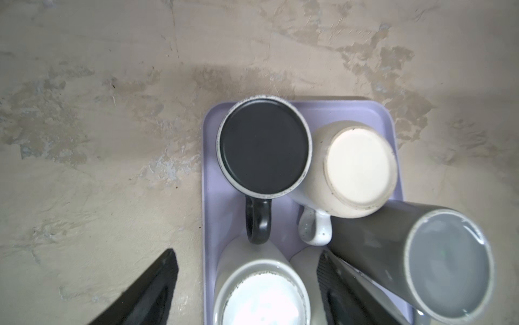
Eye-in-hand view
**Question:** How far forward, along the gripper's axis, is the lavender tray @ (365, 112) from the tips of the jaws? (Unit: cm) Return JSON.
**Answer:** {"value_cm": 20.2}

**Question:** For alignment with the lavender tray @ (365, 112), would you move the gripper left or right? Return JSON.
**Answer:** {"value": "right"}

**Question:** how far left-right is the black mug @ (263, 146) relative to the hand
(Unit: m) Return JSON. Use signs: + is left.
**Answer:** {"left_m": -0.013}

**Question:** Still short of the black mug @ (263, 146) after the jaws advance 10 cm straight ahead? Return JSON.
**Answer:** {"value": false}

